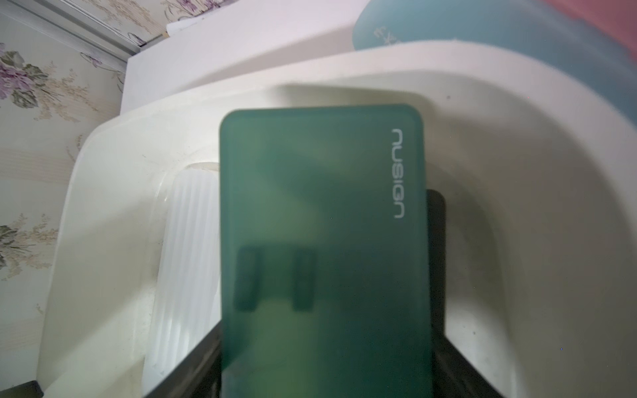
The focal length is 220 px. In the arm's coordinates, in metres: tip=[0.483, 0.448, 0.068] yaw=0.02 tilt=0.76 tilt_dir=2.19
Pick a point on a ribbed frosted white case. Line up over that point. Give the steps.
Ribbed frosted white case: pixel (186, 240)
Going straight down, the gripper lands at: (368, 294)
Gap right in the image ~ -0.192 m
Gap up in the image ~ 0.029 m
Image right, in the arm's axes = (cos(yaw), sin(yaw)) = (cos(0.02), sin(0.02)) = (1.000, 0.020)
Image up, in the arm's axes = (-sin(yaw), cos(yaw)) = (-0.020, 1.000)
Move = gap right * image right + gap up * image up = -0.192 * (1.000, 0.020) + 0.029 * (-0.020, 1.000) = (-0.193, 0.025) m
New position = tip + move = (0.483, 0.448) + (-0.193, 0.025) = (0.290, 0.473) m
Length of the move = sqrt((-0.193)**2 + 0.025**2) = 0.195 m
Lined up already (within 0.02 m)? 0.195 >= 0.02, so no
